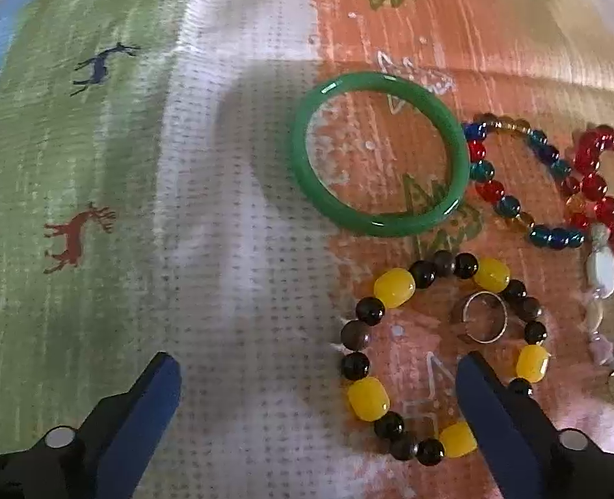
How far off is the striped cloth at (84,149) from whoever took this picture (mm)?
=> 146
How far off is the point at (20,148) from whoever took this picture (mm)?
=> 146
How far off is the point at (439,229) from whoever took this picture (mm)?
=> 147
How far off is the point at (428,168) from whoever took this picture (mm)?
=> 154
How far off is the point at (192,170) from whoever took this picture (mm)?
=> 145
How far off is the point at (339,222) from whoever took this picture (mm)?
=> 143
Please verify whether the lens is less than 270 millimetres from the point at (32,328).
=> Yes.
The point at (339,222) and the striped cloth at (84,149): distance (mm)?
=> 110
